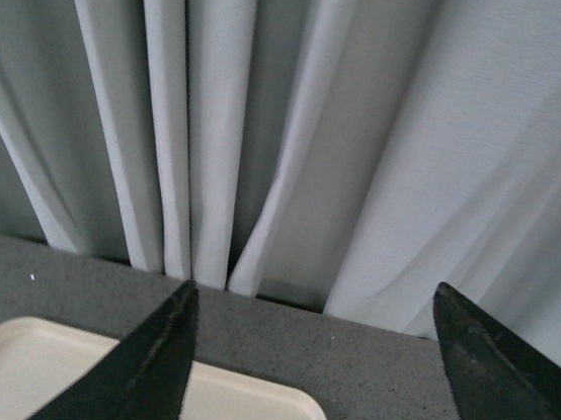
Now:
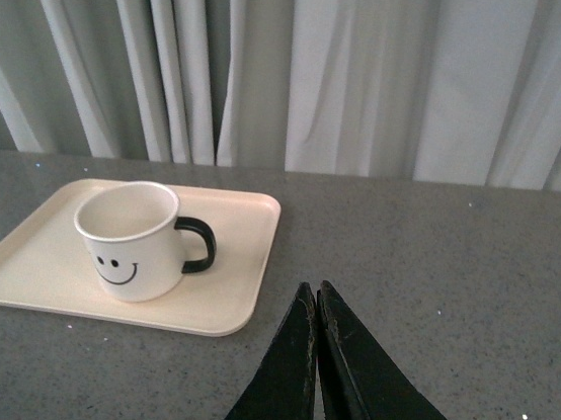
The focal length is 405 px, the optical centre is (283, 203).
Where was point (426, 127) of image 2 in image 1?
out of view
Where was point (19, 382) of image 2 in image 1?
out of view
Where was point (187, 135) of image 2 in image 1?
[190, 249]
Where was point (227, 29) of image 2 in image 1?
[277, 131]
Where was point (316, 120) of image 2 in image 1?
[396, 281]
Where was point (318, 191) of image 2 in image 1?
[379, 375]
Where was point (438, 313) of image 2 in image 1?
out of view
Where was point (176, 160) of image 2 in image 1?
[170, 274]
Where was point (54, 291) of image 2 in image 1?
out of view
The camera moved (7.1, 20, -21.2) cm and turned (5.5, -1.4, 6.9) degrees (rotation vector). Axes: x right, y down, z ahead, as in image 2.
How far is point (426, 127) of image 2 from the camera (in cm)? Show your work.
Match in image 1: out of view, so can't triangulate
Depth ≈ 54.3 cm
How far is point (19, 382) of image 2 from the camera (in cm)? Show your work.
Match in image 1: out of view, so can't triangulate
Depth ≈ 32.8 cm
